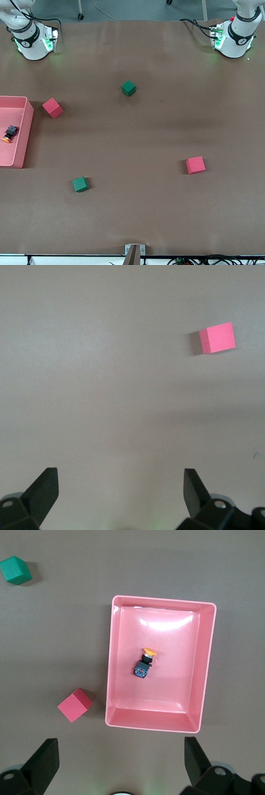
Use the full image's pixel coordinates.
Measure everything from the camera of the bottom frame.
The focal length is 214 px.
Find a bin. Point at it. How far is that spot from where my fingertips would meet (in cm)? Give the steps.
Where the fingertips would meet: at (122, 741), depth ≈ 16.4 cm
Bin: at (163, 600), depth ≈ 48.1 cm
Forward = object depth - fingertip depth = 48.1 - 16.4 = 31.7 cm
Right of the fingertips ≈ 7.3 cm
Down from the fingertips ≈ -20.2 cm
Total distance = √(forward² + right² + down²) = √(31.7² + 7.3² + (-20.2)²) = 38.3 cm
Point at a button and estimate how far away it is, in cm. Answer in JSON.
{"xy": [145, 665], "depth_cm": 58.3}
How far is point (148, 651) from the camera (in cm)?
57.5
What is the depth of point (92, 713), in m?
0.645
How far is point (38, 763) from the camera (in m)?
0.118
